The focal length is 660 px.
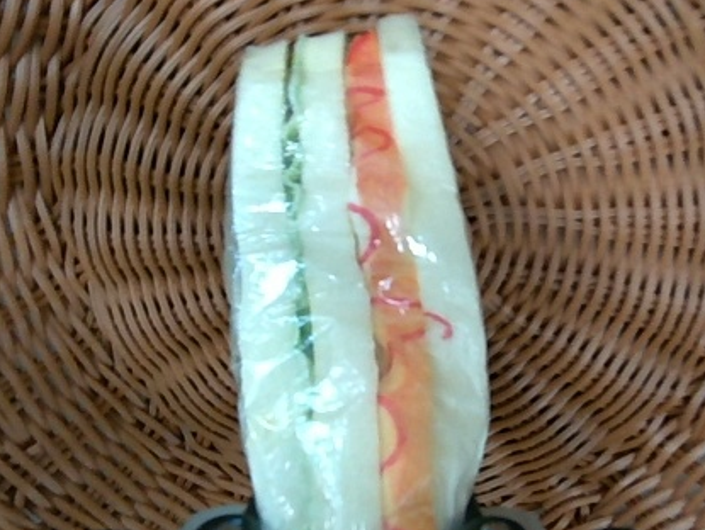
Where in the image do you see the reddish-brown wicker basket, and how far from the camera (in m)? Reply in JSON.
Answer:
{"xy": [692, 221], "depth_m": 0.184}

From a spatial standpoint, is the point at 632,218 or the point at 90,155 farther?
the point at 90,155

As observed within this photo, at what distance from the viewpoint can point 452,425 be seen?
0.407 feet

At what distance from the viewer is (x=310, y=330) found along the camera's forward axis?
12.8cm

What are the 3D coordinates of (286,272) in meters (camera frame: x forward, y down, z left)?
(0.133, 0.002, 0.013)

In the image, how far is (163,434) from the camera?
0.238 metres

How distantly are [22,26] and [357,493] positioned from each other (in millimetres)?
165

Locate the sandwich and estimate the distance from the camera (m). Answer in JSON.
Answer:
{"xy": [354, 342], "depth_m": 0.126}

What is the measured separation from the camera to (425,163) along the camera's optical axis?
0.463 feet

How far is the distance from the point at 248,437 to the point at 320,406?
0.051 feet

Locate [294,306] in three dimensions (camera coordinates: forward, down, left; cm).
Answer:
(13.1, 0.8, 1.1)

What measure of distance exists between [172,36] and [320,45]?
0.064m

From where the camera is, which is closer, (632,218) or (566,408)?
(632,218)

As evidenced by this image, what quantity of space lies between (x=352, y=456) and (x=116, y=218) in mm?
135

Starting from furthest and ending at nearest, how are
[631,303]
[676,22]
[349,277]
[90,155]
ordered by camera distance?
[90,155] > [631,303] > [676,22] > [349,277]

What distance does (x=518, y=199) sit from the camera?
19.4 cm

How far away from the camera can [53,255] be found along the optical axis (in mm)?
230

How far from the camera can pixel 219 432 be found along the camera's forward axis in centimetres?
23.6

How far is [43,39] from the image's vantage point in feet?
0.674
